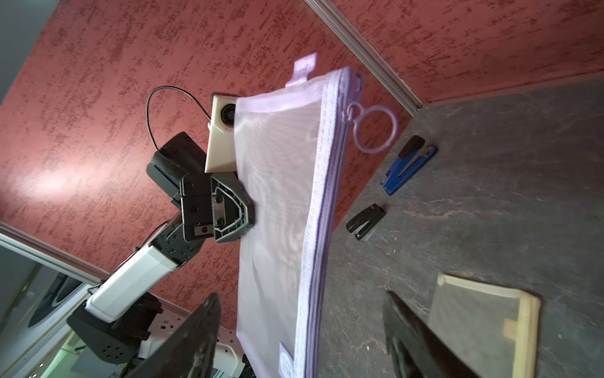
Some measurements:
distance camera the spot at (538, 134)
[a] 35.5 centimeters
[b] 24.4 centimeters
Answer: a
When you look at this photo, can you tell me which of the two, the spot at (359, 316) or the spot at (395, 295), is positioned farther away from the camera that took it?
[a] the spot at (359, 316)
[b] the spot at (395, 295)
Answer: a
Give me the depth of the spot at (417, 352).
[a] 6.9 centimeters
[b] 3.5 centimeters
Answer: a
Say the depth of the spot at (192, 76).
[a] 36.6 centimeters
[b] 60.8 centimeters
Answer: b
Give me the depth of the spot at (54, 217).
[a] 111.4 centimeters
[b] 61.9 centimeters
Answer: b
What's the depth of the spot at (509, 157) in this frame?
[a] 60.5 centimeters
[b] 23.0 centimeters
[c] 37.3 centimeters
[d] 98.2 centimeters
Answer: c
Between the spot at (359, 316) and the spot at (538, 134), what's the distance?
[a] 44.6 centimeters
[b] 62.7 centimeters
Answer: a
